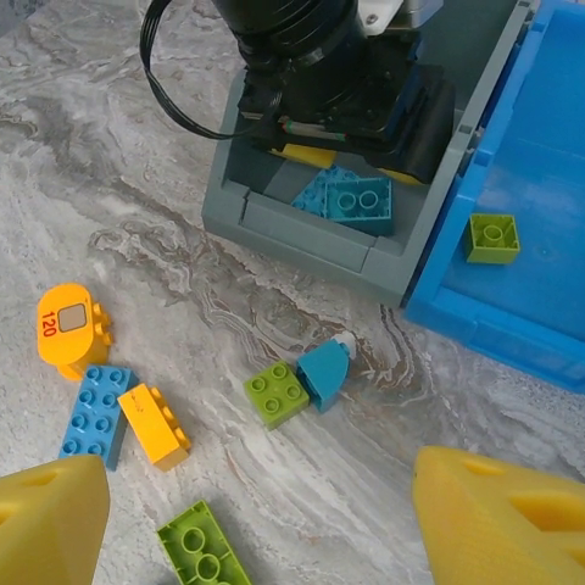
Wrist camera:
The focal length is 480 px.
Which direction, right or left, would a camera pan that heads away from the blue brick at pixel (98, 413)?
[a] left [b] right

[b] right

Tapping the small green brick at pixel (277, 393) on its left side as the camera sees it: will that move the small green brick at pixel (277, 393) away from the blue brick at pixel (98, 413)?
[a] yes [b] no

[a] yes

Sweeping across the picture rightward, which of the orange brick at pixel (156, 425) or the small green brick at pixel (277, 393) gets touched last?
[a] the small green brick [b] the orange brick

[a] the small green brick

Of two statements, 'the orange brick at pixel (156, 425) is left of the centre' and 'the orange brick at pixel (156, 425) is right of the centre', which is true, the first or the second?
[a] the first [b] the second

[a] the first

